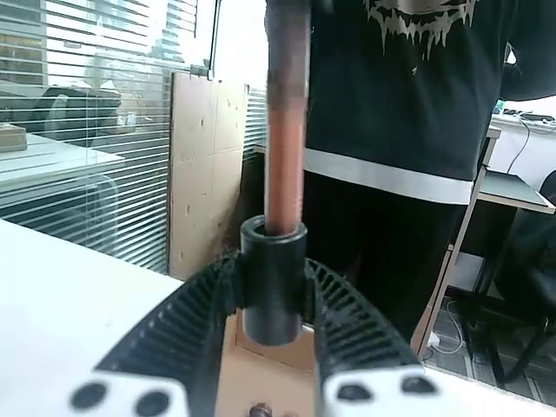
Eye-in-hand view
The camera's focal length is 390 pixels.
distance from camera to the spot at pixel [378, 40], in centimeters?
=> 72.6 centimeters
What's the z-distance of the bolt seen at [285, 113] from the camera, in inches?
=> 4.9 inches
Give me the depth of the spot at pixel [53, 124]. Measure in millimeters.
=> 802 millimeters
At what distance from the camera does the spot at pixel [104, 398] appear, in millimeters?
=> 74 millimeters
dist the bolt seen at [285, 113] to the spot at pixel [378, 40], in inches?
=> 27.0 inches
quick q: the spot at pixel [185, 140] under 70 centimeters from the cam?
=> no
